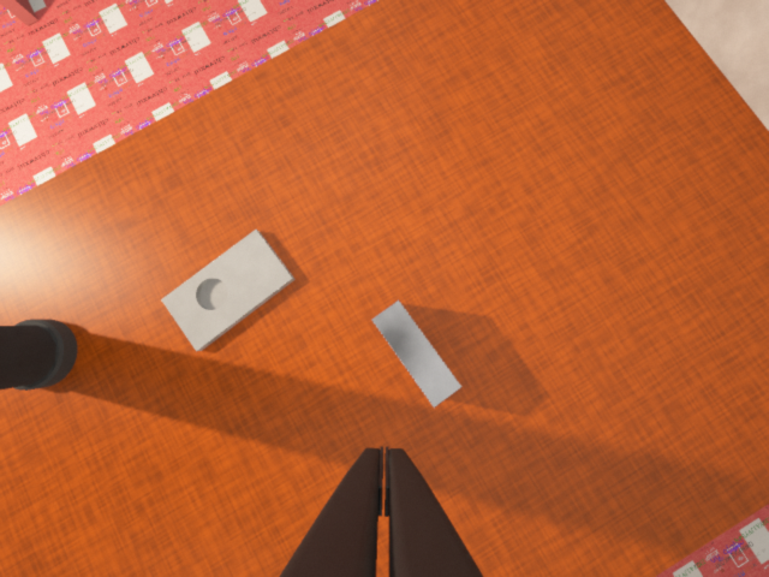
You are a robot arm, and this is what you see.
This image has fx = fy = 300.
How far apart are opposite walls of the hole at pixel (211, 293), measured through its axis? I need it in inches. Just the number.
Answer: 1.7
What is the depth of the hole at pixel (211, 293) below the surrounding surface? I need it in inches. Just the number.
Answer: 0.3
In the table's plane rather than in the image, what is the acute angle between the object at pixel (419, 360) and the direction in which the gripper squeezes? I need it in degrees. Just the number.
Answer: 53
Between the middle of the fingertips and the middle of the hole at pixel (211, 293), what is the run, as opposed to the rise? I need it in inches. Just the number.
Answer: 9.7
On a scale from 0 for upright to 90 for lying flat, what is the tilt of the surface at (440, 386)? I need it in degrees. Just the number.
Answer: 90
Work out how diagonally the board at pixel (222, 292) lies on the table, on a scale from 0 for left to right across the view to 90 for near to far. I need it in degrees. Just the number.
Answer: 38
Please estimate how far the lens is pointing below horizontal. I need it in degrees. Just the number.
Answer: 84
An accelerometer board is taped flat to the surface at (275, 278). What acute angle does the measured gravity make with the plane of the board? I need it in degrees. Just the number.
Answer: 90
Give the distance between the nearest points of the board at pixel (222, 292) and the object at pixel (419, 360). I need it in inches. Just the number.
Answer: 4.7
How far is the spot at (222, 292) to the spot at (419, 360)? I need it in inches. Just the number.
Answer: 10.8
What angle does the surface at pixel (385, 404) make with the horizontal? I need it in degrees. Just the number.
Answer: 0
